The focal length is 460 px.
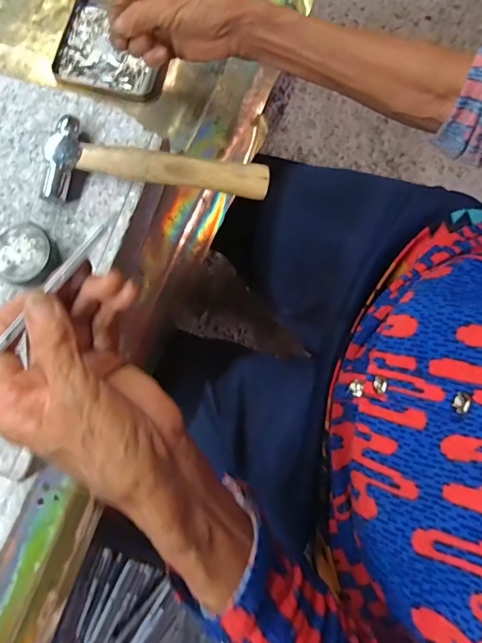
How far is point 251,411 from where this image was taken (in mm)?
422

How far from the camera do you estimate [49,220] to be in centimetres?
29.2

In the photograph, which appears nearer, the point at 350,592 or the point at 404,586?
the point at 404,586

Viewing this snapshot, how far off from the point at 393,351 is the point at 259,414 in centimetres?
13.8

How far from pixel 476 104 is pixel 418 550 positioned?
28.1 cm

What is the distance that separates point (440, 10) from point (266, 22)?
1039 millimetres

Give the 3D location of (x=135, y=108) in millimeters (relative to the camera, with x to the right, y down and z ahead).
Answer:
(-98, -201, 389)

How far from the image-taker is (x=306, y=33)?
1.001 ft

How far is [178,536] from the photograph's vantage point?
225 millimetres

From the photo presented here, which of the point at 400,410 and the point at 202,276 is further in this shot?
the point at 202,276

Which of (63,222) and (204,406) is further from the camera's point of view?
(204,406)

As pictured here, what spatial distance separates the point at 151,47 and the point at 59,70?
117 millimetres

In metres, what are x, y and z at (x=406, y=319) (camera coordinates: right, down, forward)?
(0.113, -0.006, 0.333)

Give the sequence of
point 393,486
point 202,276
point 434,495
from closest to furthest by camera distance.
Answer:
1. point 434,495
2. point 393,486
3. point 202,276

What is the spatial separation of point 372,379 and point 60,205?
24.7 centimetres

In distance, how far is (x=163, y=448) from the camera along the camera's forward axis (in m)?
0.222

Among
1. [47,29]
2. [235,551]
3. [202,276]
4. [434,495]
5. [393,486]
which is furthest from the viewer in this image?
[202,276]

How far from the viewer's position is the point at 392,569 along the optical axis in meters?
0.305

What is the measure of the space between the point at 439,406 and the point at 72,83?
15.14 inches

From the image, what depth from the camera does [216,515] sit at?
24.4cm

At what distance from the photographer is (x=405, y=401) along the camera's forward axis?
0.316 m

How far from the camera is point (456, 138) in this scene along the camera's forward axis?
340 mm

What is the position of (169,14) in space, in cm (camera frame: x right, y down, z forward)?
(-5.1, -22.2, 28.8)
